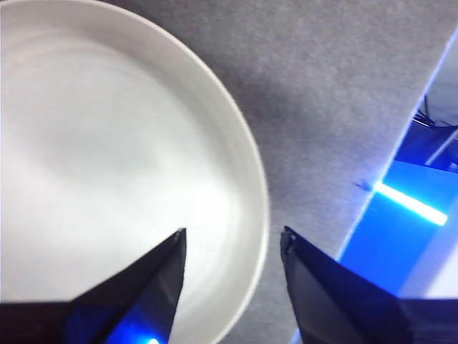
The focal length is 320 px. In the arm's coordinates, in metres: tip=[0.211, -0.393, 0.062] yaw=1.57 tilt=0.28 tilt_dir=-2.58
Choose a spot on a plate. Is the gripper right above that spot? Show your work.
Plate: pixel (129, 147)
Spot straight below the gripper: (246, 211)
Error right in the image ≈ -0.067 m
Error up in the image ≈ 0.035 m
Image right, in the arm's axes = (cos(yaw), sin(yaw)) = (cos(1.57), sin(1.57)) = (0.001, 1.000)
Image up, in the arm's axes = (-sin(yaw), cos(yaw)) = (-1.000, 0.001)
Move = error right × image right + error up × image up = -0.067 × (0.001, 1.000) + 0.035 × (-1.000, 0.001) = (-0.035, -0.067) m
Target = tip + move = (0.211, -0.393) + (-0.035, -0.067) = (0.176, -0.460) m
Length of the move = √((-0.035)² + (-0.067)²) = 0.076 m
Lined up (within 0.02 m)? 0.076 ≥ 0.02, so no
